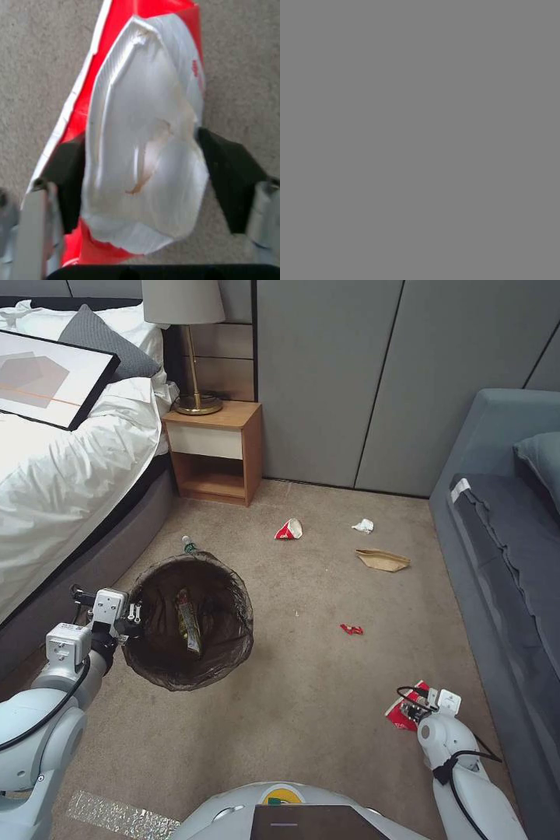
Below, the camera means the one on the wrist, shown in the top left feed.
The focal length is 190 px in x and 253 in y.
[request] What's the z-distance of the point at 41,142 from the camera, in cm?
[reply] 14.1cm
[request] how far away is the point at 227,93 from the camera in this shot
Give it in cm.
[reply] 15.8cm
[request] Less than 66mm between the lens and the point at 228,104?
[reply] No
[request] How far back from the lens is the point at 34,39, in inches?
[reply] 5.8in
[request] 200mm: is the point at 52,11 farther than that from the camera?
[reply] No
